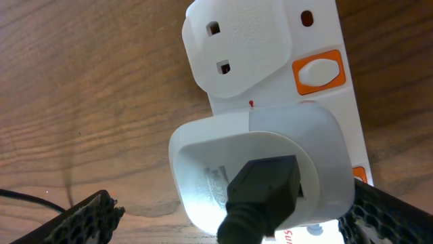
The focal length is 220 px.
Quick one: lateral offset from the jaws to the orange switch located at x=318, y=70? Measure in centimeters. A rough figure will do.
That's 4 cm right.
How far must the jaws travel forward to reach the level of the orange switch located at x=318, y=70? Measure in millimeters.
About 23 mm, forward only.
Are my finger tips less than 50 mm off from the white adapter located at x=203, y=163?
yes
